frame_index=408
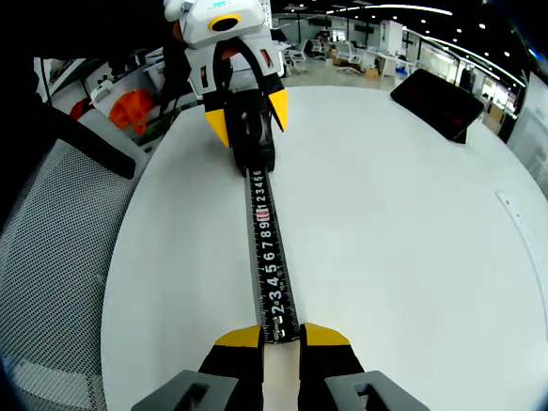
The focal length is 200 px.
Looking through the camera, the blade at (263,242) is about 15.2 cm away.
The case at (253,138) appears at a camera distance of 20.2 cm.
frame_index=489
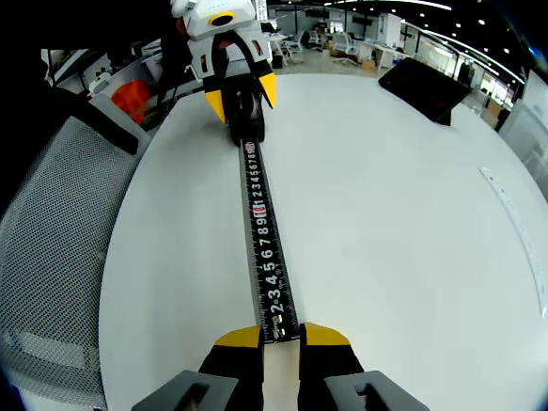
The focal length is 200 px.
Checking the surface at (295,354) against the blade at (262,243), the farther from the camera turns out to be the blade at (262,243).
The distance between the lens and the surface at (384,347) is 9.6 cm.
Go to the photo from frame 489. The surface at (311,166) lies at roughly 20.7 cm from the camera.
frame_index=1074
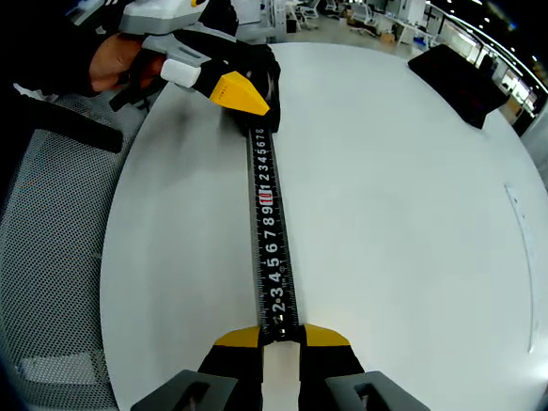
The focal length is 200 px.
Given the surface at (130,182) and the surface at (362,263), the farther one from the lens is the surface at (130,182).
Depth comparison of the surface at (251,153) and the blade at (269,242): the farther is the surface at (251,153).
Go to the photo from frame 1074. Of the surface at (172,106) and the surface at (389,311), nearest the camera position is the surface at (389,311).
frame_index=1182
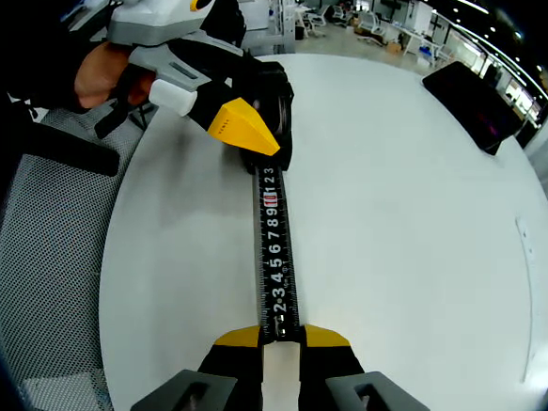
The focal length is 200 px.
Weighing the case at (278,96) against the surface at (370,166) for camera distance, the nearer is the case at (278,96).
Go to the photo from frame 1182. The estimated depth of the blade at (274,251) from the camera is 12.6 cm.
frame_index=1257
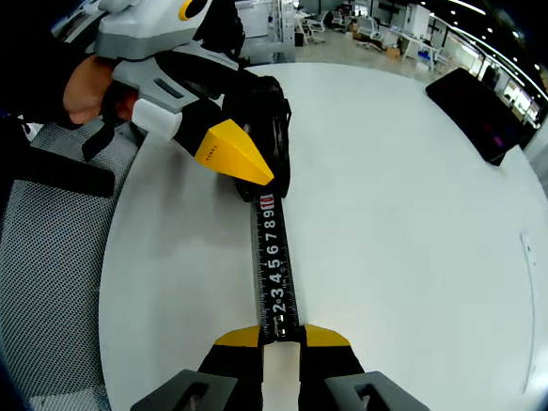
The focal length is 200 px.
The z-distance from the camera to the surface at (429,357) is 8.5 cm.
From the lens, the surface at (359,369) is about 5.3 cm away.
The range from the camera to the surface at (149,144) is 24.9 cm.
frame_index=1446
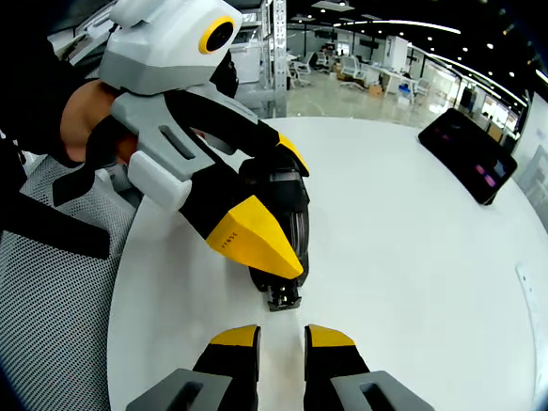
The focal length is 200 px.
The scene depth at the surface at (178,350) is 11.6 cm.
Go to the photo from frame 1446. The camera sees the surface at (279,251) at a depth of 9.4 cm.
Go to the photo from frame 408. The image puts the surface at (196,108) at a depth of 46.5 cm.
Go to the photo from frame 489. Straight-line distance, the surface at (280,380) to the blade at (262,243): 10.2 cm.
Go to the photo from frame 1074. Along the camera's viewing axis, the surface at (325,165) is 17.1 cm out.
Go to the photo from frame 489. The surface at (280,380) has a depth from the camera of 9.1 cm.
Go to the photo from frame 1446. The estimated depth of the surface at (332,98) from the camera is 284.8 cm.
